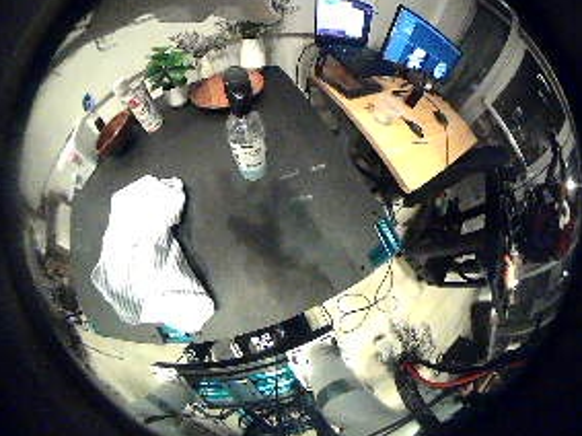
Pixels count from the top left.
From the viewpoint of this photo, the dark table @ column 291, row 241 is 31.4cm away.
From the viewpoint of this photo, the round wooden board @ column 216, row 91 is 37.7cm away.
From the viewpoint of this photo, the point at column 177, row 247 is 27.2cm away.
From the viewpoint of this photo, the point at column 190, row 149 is 35.5cm away.
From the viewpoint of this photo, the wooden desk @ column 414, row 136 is 44.8cm away.
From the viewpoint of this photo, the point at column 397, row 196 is 113.0cm away.
